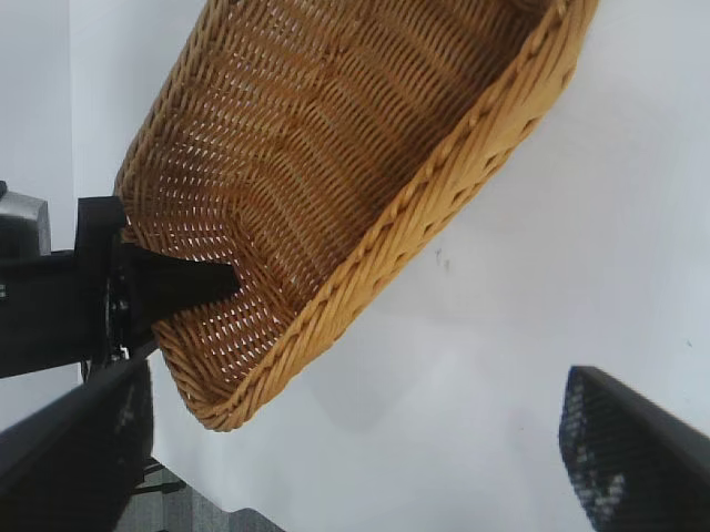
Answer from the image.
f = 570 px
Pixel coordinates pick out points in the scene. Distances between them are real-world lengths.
what is distance between the spot at (508, 320) and the spot at (368, 410)
0.124 m
Estimate the camera's range to the spot at (649, 264).
0.247 m
what depth is the spot at (164, 394) at
0.564 m
which one closer to camera, the spot at (368, 410) or the spot at (425, 192)?
the spot at (425, 192)
